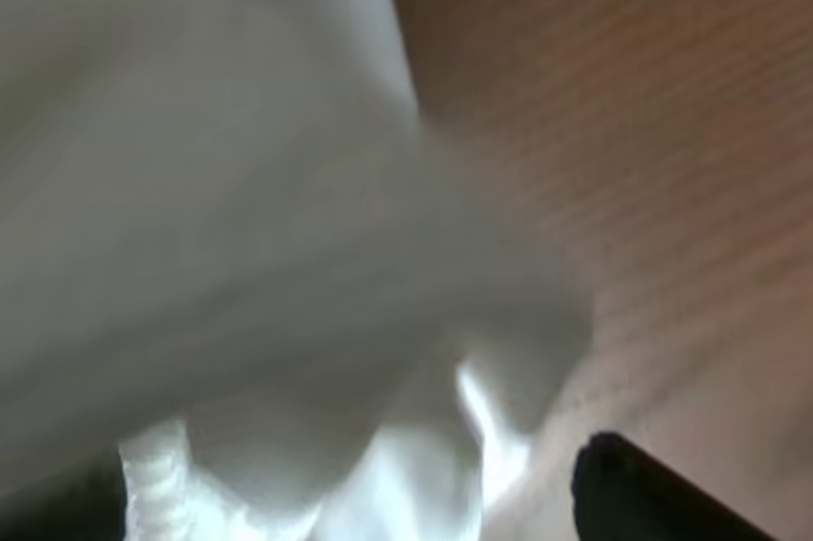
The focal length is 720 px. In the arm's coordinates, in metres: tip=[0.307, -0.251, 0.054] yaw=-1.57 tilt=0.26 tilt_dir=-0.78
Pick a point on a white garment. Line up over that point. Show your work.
White garment: at (56, 210)
Where the gripper would land: (295, 301)
Offset right in the picture: about -0.047 m
Offset up in the picture: about 0.022 m
Picture right, in the arm's axes = (cos(yaw), sin(yaw)) = (cos(-1.57), sin(-1.57)) = (0.001, -1.000)
Picture up, in the arm's axes = (-sin(yaw), cos(yaw)) = (1.000, 0.001)
Move = offset right * picture right + offset up * picture up = -0.047 * (0.001, -1.000) + 0.022 * (1.000, 0.001) = (0.022, 0.047) m
Target = tip + move = (0.307, -0.251) + (0.022, 0.047) = (0.329, -0.204) m
Distance to move = sqrt(0.022^2 + 0.047^2) = 0.052 m
Lined up before the move (within 0.02 m)? 0.052 >= 0.02, so no
